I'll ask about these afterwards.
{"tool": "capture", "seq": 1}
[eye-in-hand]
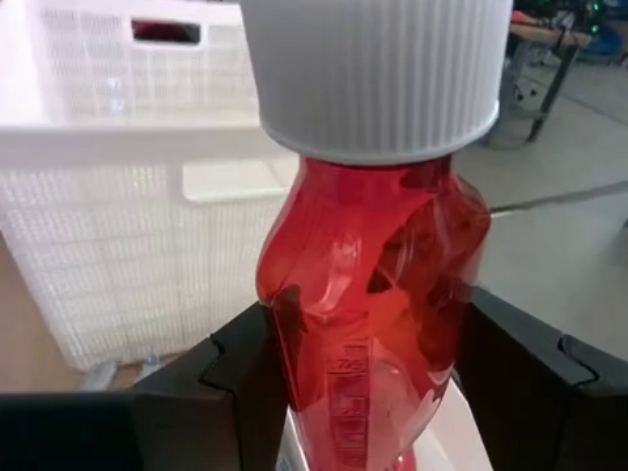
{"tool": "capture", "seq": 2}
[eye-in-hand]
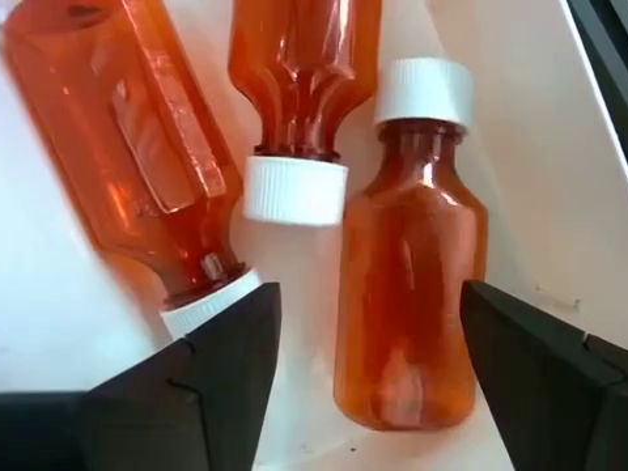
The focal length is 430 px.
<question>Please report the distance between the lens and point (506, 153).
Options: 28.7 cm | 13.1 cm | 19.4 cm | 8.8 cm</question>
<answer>13.1 cm</answer>
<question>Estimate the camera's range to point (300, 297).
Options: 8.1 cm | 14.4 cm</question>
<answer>14.4 cm</answer>
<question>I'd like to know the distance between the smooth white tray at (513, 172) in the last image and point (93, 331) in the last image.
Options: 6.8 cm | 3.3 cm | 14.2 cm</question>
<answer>14.2 cm</answer>
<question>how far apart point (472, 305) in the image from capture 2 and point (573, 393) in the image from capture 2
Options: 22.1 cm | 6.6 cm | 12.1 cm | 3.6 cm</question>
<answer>3.6 cm</answer>
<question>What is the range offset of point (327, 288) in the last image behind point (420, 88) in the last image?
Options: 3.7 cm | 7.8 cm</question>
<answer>3.7 cm</answer>
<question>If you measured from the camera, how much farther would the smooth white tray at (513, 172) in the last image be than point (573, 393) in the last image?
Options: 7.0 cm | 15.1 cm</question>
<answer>7.0 cm</answer>
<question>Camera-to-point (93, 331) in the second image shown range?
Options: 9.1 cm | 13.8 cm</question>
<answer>13.8 cm</answer>
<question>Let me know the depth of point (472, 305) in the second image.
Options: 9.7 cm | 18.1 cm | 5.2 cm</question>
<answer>9.7 cm</answer>
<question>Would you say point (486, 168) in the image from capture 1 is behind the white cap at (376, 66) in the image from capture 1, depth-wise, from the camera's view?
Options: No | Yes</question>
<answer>Yes</answer>
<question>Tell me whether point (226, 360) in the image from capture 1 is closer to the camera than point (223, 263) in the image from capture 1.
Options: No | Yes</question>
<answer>Yes</answer>
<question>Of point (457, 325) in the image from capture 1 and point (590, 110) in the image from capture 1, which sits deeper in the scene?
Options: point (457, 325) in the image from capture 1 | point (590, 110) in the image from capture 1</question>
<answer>point (590, 110) in the image from capture 1</answer>
